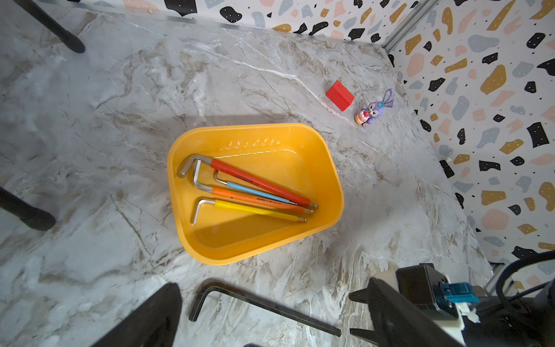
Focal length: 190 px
**Question:** Between the spot at pixel [206, 43] and the spot at pixel [220, 62], how far is it?
Options: 1.7 inches | 1.0 inches
**Answer:** 1.7 inches

**Question:** Between the spot at pixel [267, 163] and the spot at pixel [364, 221], how far is it?
Options: 8.9 inches | 16.8 inches
**Answer:** 8.9 inches

**Question:** Between the spot at pixel [83, 42] and the spot at pixel [452, 180], how far is it?
Options: 113.4 inches | 64.4 inches | 20.7 inches | 36.5 inches
**Answer:** 36.5 inches

**Question:** Depth order question: does the spot at pixel [267, 163] come after the spot at pixel [364, 221] going away from the camera?
Options: Yes | No
**Answer:** No

**Question:** What distance is the spot at pixel [452, 180] from the camera at?
Options: 44.4 inches | 24.2 inches
**Answer:** 24.2 inches

**Question:** Pick the nearer of the spot at pixel [83, 42] and the spot at pixel [206, 43].
Options: the spot at pixel [206, 43] | the spot at pixel [83, 42]
**Answer:** the spot at pixel [83, 42]

**Question:** is the camera less than 6 inches away from the spot at pixel [220, 62]
Options: Yes | No
**Answer:** No

